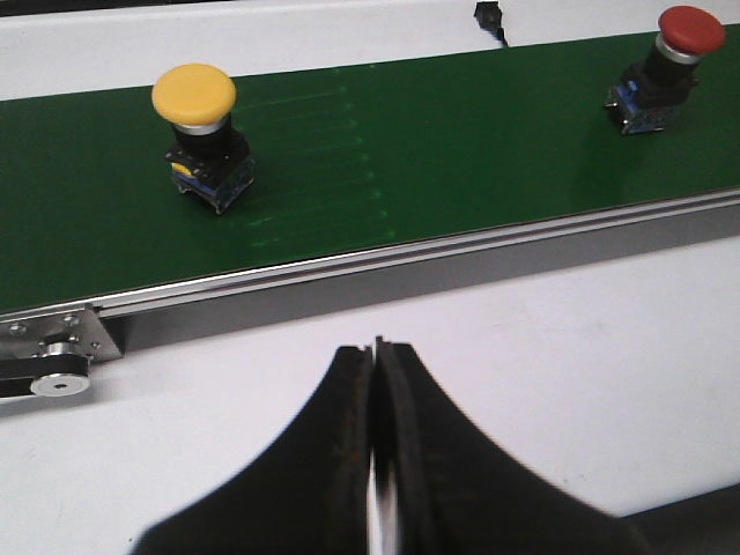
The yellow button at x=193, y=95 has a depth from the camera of 0.26 metres.
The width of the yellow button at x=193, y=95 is 0.04 metres.
